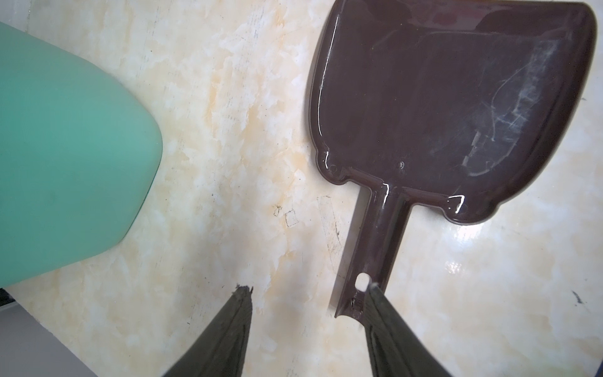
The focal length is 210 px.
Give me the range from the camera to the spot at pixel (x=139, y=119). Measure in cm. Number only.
21.6
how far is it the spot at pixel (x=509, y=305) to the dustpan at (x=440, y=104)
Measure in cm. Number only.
14.4
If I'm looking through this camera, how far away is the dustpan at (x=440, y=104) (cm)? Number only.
15.6
